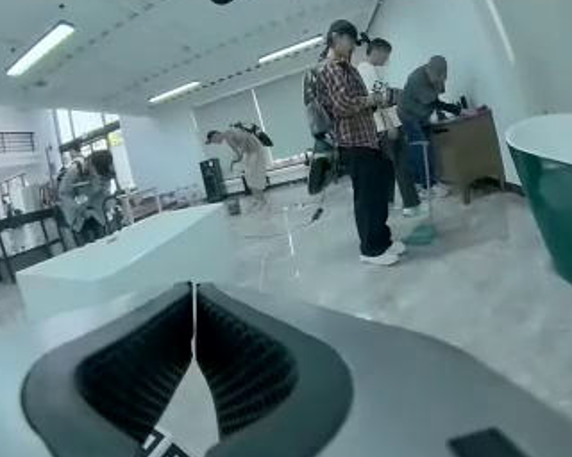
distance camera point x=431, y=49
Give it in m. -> approx. 2.827 m
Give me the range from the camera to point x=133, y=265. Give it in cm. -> approx. 108.8 cm
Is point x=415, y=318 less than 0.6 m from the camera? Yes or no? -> no
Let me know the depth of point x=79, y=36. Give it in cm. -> approx. 202.4 cm
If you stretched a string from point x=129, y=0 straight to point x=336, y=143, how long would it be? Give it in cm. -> approx. 264.2 cm
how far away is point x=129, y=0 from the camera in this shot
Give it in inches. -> approx. 72.6 in
